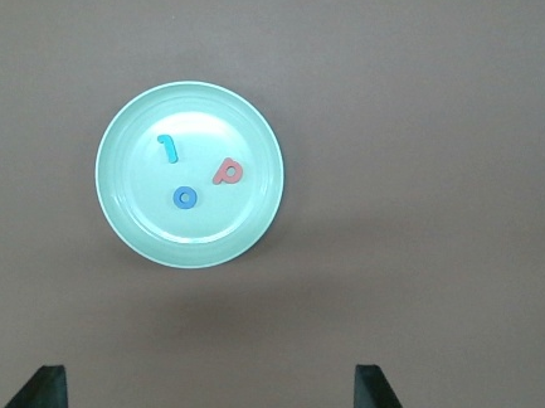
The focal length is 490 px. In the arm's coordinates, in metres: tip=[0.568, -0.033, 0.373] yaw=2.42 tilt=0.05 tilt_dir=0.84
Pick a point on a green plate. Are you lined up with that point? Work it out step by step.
Green plate: pixel (190, 166)
Where the gripper would land: (233, 202)
Offset right in the image ≈ -0.046 m
Offset up in the image ≈ 0.040 m
Image right, in the arm's axes = (cos(yaw), sin(yaw)) = (cos(2.42), sin(2.42)) = (-0.751, 0.661)
Image up, in the arm's axes = (-sin(yaw), cos(yaw)) = (-0.661, -0.751)
Move = offset right × image right + offset up × image up = -0.046 × (-0.751, 0.661) + 0.040 × (-0.661, -0.751) = (0.008, -0.060) m
New position = tip + move = (0.568, -0.033) + (0.008, -0.060) = (0.576, -0.093) m
Distance to move = √(0.008² + (-0.060)²) = 0.061 m
Lined up (within 0.02 m)? 0.061 ≥ 0.02, so no
